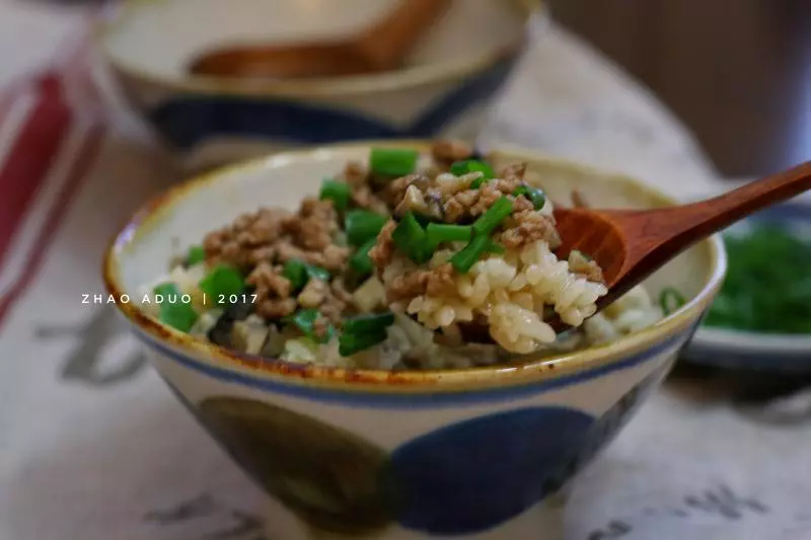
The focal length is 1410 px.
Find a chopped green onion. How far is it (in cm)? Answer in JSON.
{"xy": [368, 322], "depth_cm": 28.3}
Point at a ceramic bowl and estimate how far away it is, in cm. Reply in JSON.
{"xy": [403, 415], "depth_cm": 25.7}
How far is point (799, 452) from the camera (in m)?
0.331
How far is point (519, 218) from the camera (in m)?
0.267
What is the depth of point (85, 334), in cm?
38.4
